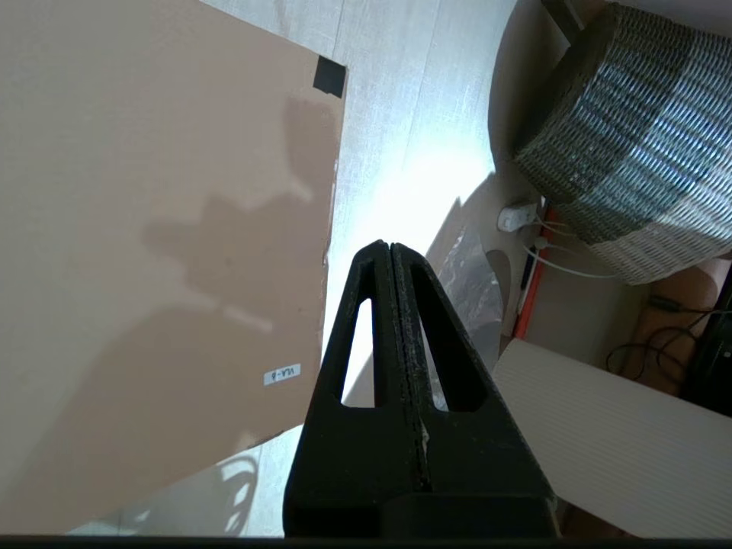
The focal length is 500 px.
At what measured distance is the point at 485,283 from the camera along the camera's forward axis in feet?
3.26

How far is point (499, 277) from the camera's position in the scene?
1058 millimetres

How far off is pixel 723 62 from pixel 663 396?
2.067 feet

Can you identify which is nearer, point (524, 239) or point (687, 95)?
point (687, 95)

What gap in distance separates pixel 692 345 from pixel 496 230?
0.50 m

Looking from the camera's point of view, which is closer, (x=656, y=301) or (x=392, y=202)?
(x=392, y=202)

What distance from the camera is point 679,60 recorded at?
0.75 m

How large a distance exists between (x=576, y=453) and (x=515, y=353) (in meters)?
0.24

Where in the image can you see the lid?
(86, 229)

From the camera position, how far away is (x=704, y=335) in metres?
1.05

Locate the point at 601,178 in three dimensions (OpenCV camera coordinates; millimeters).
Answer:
(381, -156, 816)

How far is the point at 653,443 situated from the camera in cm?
98.5

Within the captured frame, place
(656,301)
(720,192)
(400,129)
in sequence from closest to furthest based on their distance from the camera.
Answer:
(400,129), (720,192), (656,301)

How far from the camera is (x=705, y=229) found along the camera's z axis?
832 mm

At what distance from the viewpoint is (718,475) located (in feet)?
3.06

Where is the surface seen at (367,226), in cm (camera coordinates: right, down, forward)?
(0.1, -5.7, 59.7)

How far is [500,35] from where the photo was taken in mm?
711

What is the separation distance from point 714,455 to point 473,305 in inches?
21.06
